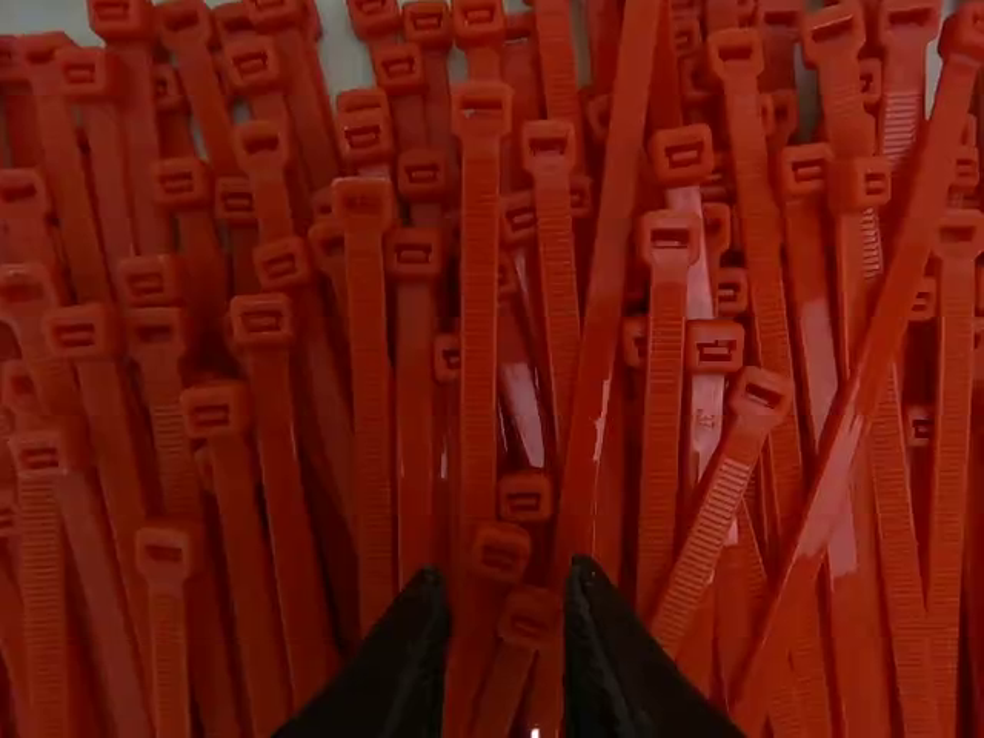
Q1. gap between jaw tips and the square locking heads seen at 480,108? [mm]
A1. Around 78 mm

